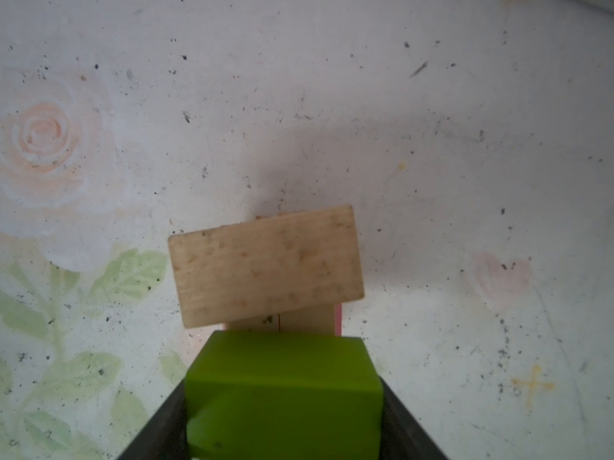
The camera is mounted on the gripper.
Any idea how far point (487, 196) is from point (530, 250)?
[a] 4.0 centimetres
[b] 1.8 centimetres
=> a
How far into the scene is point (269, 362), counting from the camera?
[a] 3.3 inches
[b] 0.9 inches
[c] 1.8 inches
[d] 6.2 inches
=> a
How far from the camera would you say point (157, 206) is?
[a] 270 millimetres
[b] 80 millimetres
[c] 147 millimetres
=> c
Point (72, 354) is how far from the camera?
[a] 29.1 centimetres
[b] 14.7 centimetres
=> b
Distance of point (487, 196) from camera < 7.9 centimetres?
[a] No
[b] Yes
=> a
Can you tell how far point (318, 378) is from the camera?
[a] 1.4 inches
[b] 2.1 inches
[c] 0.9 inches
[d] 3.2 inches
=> d
